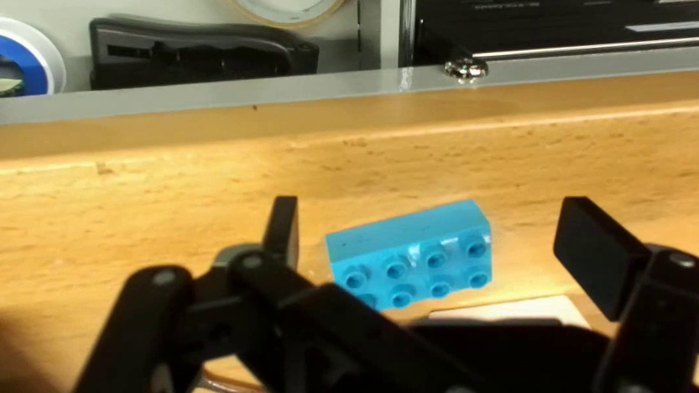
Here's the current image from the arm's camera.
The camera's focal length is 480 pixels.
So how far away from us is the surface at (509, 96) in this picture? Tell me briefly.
21.0 centimeters from the camera.
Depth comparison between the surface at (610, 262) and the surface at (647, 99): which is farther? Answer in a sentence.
The surface at (647, 99) lies farther out.
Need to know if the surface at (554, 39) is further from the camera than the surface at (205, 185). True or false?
True
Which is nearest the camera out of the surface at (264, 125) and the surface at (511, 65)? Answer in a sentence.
It looks like the surface at (264, 125) is nearer.
